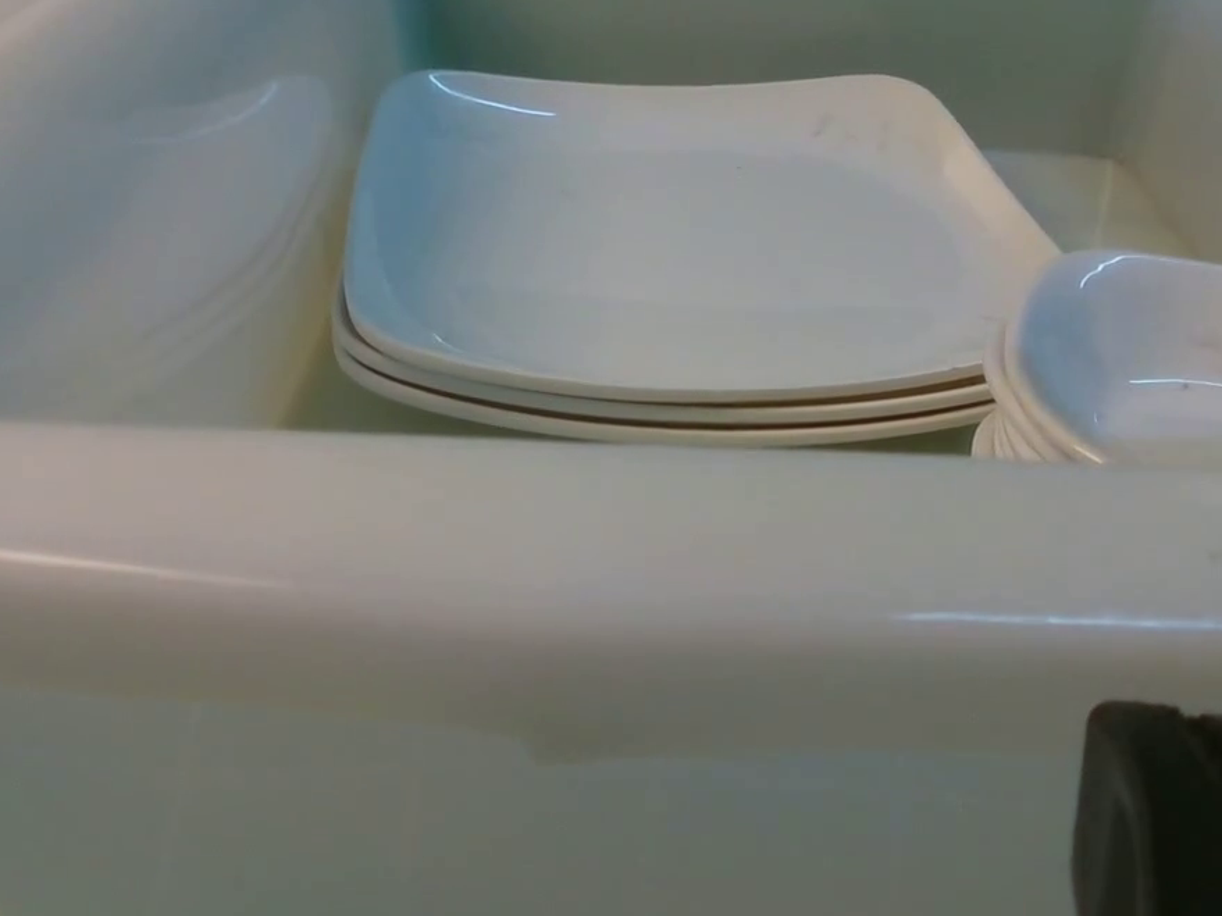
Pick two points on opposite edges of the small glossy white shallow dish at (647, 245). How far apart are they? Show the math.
Physical size ≈ 23.3 cm
Edges: (350, 235), (1052, 242)
Apparent size = √((1052 - 350)² + (242 - 235)²) = 702 px
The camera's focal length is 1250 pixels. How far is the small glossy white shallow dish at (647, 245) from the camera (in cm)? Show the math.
Depth = focal length × physical size / apparent size = 1250 × 23.3 / 702 = 41.5 cm
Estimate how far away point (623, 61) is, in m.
0.566
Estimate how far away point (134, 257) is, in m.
0.291
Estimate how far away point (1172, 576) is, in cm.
12.5
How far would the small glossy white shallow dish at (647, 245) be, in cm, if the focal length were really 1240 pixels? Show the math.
Depth = focal length × physical size / apparent size = 1240 × 23.3 / 702 = 41.2 cm
